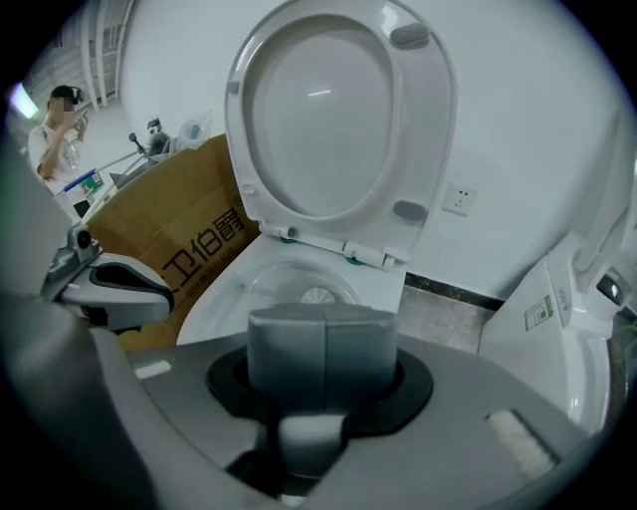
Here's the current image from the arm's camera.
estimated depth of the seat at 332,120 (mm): 157
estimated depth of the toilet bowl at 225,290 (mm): 295
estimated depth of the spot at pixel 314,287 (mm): 374
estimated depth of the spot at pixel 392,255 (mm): 216
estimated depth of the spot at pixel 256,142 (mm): 222
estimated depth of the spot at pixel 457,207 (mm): 331
